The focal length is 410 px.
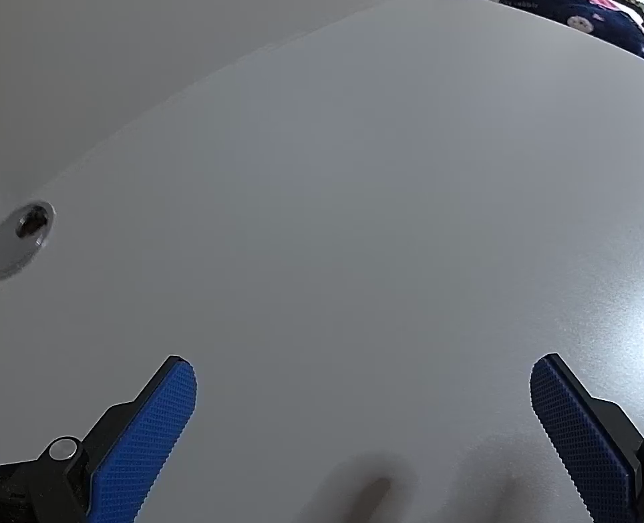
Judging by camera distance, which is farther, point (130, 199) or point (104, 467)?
point (130, 199)

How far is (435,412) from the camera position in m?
0.142

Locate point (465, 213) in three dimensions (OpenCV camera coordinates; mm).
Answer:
(73, -25, 202)

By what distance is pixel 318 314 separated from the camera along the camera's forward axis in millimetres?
173

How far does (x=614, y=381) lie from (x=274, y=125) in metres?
0.247

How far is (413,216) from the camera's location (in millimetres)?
204

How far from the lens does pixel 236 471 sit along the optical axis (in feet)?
0.439

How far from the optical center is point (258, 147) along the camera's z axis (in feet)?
0.819

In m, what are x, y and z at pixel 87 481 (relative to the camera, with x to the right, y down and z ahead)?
(-0.047, 0.043, 0.063)

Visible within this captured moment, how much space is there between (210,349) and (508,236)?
150mm

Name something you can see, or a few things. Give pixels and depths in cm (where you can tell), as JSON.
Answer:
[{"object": "bare grey desk", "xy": [397, 230], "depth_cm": 19.9}, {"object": "round metal cable grommet", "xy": [19, 240]}]

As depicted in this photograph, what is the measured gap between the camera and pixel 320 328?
169 mm

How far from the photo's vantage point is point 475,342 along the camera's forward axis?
0.158m

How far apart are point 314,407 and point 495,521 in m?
0.079

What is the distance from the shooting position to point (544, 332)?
0.157m

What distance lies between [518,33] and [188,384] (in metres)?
0.461

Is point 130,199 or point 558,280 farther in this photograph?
point 130,199

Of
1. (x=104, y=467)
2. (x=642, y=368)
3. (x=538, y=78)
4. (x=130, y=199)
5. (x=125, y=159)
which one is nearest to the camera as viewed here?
(x=104, y=467)
